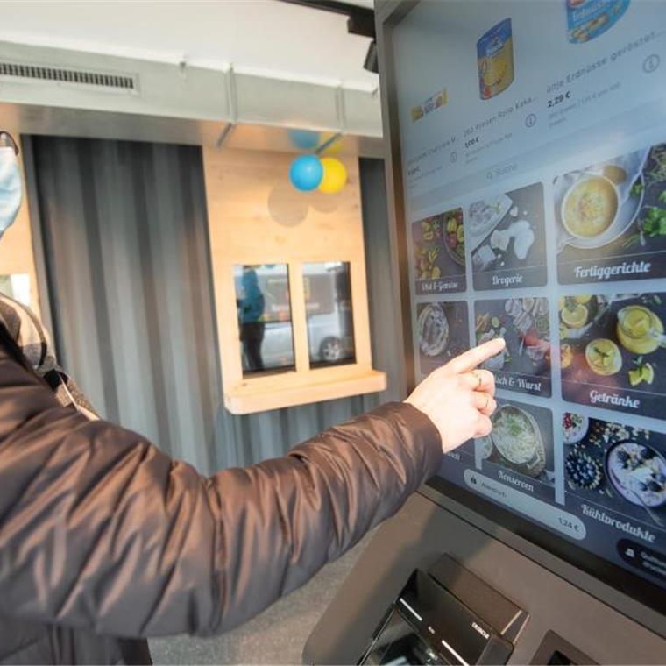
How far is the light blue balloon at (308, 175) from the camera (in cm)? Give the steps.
Edge pixels: (306, 154), (306, 192)
Physical size ~ 24.0 cm
Size in the image = 192 - 154 = 38 px
Focal length ~ 470 px
Distance from the camera = focal length * physical size / size in the image = 470 * 24.0 / 38 = 296.8 cm
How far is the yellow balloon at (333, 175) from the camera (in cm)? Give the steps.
Edge pixels: (333, 157), (333, 194)
Physical size ~ 25.0 cm
Size in the image = 194 - 157 = 37 px
Distance from the camera = focal length * physical size / size in the image = 470 * 25.0 / 37 = 317.6 cm
